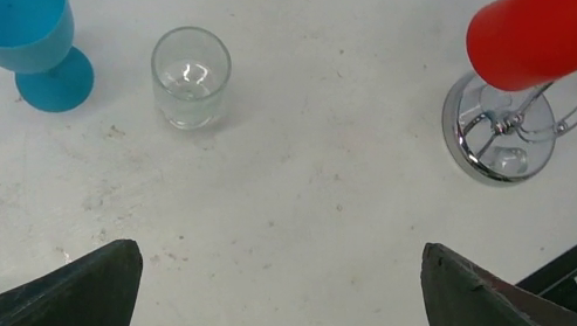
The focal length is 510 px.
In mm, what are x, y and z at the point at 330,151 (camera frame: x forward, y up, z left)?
(571, 13, -48)

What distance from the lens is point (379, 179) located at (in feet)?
1.892

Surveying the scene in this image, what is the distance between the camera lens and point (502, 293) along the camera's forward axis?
0.098 meters

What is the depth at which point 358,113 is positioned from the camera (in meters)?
0.589

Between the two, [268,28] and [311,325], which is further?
[268,28]

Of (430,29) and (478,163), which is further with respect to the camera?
(430,29)

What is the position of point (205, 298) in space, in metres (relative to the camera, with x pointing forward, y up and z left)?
(0.507, -0.138, 0.084)

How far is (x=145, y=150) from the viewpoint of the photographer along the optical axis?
0.528m

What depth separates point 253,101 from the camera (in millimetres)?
565

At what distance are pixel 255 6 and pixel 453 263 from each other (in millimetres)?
520

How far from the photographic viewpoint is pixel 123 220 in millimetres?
507

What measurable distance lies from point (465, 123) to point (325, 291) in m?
0.258

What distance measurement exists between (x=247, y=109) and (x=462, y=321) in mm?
470

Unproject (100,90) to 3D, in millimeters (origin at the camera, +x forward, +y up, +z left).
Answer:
(531, 74, 194)

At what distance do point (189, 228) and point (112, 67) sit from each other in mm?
188

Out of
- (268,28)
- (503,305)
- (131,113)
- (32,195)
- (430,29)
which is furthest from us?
(430,29)

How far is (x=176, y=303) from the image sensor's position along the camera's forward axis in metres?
0.500

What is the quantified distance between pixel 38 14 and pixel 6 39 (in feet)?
0.096

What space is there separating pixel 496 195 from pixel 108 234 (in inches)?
17.48

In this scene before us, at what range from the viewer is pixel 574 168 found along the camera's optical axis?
2.093 feet

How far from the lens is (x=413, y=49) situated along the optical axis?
624 mm

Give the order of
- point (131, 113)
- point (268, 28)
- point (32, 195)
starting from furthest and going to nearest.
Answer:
point (268, 28) > point (131, 113) > point (32, 195)

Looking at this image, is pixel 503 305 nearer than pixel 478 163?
Yes
